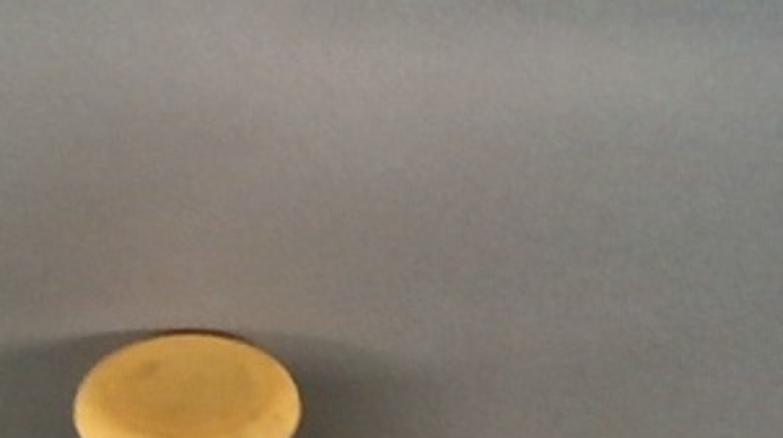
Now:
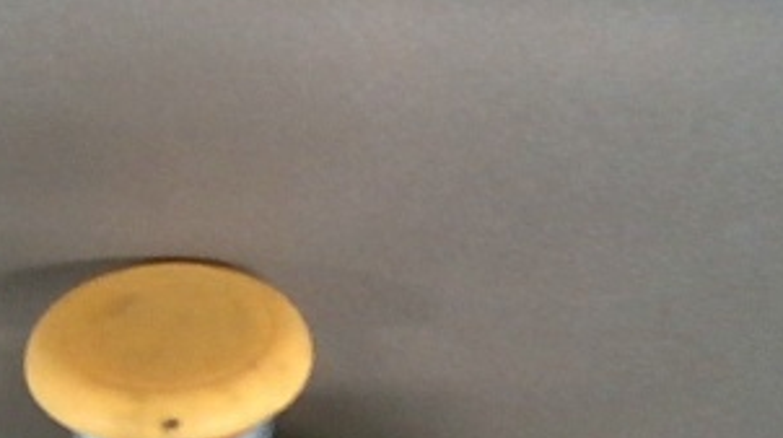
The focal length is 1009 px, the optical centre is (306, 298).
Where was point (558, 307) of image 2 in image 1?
[494, 368]
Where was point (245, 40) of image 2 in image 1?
[248, 162]
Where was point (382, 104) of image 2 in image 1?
[354, 211]
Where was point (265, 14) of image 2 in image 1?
[264, 143]
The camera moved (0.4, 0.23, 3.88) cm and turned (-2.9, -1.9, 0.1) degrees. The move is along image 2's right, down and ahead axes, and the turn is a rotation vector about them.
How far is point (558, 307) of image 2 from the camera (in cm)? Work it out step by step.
Same point in image 1: (494, 368)
Lens distortion: small
Corrected for the turn = (494, 368) rotated by (2.9, 1.9, -0.1) degrees = (528, 317)
Disparity in x = 528 - 558 = -30 px
Pixels from centre = 528 - 306 = 222 px
Depth = (focal length * move right - pixels from centre * move ahead) / disparity = (1009 * 0.4 - 222 * 3.88) / (-30) = (403.6 - 861.36) / (-30) = -457.76 / (-30) = 15.3 cm
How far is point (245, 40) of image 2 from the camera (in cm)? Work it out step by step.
Same point in image 1: (248, 162)
Lens distortion: small
Corrected for the turn = (248, 162) rotated by (2.9, 1.9, -0.1) degrees = (281, 110)
Disparity in y = 110 - 40 = 70 px
Pixels from centre = 110 - 298 = -188 px
Depth = (focal length * move down - pixels from centre * move ahead) / disparity = (1009 * 0.23 - (-188) * 3.88) / 70 = (232.07 - (-729.44)) / 70 = 961.51 / 70 = 13.7 cm
